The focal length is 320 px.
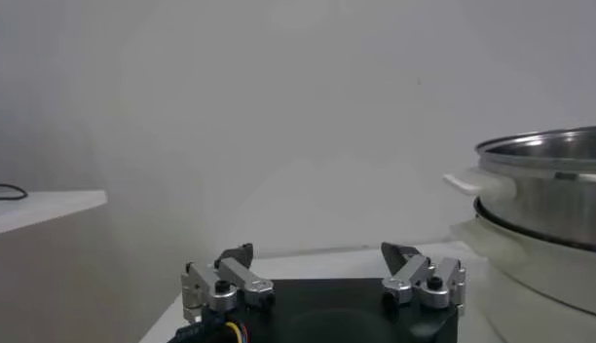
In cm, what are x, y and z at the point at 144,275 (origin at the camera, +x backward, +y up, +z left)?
(-71.6, -23.3, 34.4)

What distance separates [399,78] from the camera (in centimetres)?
60.5

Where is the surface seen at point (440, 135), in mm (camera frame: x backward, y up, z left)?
(-615, 68, -274)

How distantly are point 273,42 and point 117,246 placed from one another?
551 mm

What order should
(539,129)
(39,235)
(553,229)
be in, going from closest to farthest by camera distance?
(553,229) → (539,129) → (39,235)

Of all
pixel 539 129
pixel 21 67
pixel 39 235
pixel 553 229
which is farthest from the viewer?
pixel 39 235

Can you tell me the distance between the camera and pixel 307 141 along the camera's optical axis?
0.639m

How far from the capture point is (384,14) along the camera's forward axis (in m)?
0.589

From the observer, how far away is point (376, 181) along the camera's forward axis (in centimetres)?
64.0

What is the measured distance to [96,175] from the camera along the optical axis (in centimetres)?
68.8

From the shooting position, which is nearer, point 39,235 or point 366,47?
point 366,47

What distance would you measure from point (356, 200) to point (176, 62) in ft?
1.478

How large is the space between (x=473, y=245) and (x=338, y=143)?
1.146 feet

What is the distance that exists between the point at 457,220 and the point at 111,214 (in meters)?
0.729

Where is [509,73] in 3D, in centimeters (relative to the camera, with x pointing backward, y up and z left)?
(-58.8, 18.0, -39.0)

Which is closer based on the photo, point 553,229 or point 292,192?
point 553,229

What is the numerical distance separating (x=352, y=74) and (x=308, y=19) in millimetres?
130

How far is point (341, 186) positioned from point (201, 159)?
292mm

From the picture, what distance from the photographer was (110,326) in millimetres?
744

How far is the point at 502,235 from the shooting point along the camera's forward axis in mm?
310

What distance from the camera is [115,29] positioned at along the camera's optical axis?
63.6 cm

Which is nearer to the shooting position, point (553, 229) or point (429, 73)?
point (553, 229)

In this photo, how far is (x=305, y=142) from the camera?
0.639 m
